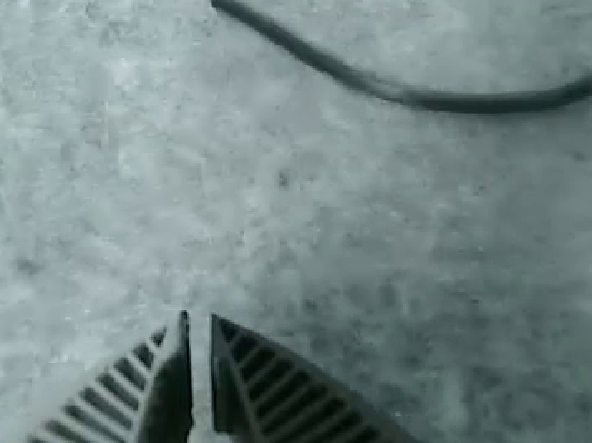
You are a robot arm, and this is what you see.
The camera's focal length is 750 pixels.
Q: Which object, the spot at (x=587, y=253) or the spot at (x=171, y=340), has more distance to the camera?
A: The spot at (x=587, y=253)
Q: The spot at (x=252, y=425) and the spot at (x=397, y=397): distance? Give it in cm.
A: 5.8 centimeters
Q: What's the distance from my viewpoint to the spot at (x=397, y=397)? Give it in cm.
A: 15.1 centimeters
Q: Is the spot at (x=252, y=425) nearer to the camera than the spot at (x=554, y=128), or the other way round?
A: The spot at (x=252, y=425)
Q: What's the z-distance of the spot at (x=309, y=199) from the camera? Give it in cm.
A: 16.3 centimeters
Q: Please estimate how far the spot at (x=171, y=340) lies from the spot at (x=587, y=253). Give it in cm.
A: 8.7 centimeters
